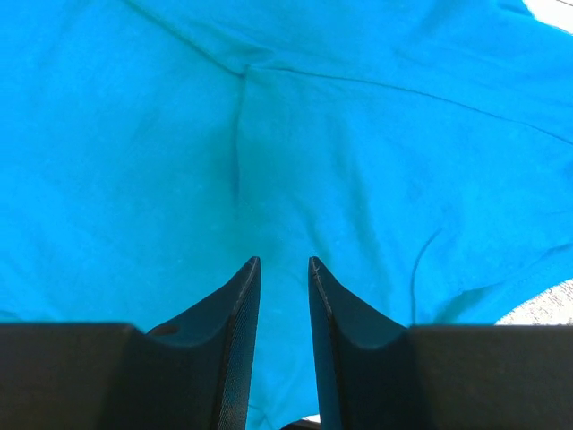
sideways move needed to align with the teal cloth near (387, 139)?
5.2 cm right.

What's the along-axis gap between the gripper tips and the teal cloth?
Around 6.5 cm to go.

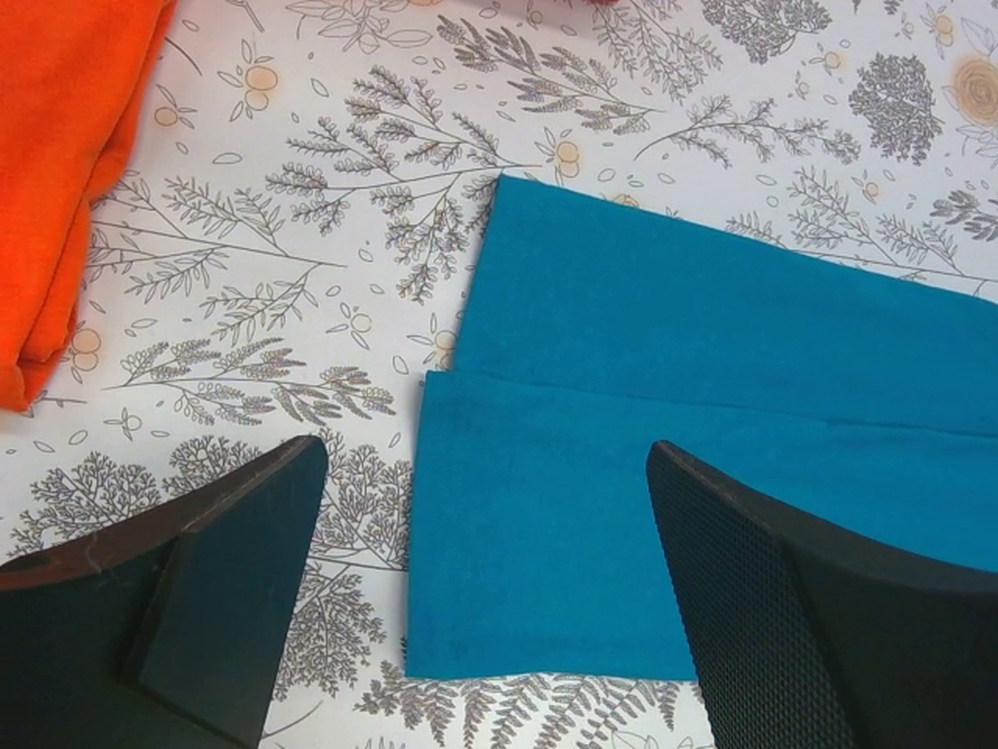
sideways move needed to align with the teal cloth near (626, 328)?
6.4 cm right.

What's the along-axis gap between the gripper tips and the teal cloth near (626, 328)?
Around 11.6 cm to go.

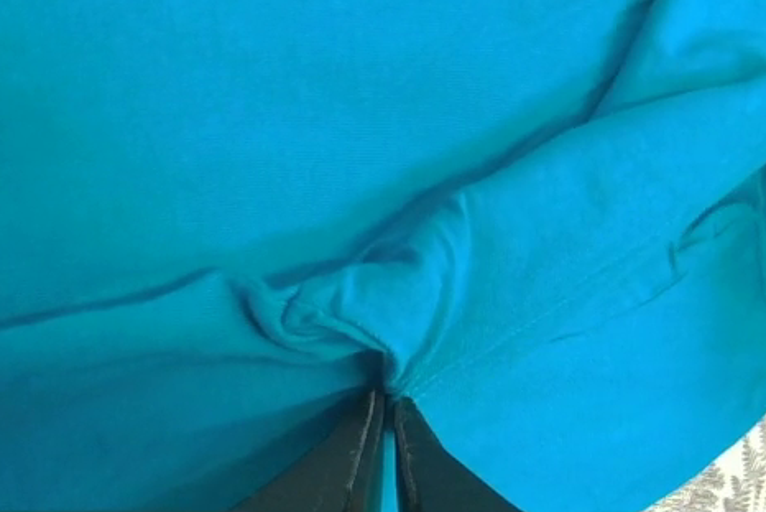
sideways move needed to align with the teal cloth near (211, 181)?
3.1 cm left.

What's the along-axis gap between the gripper tips and the teal cloth?
Around 1.2 cm to go.

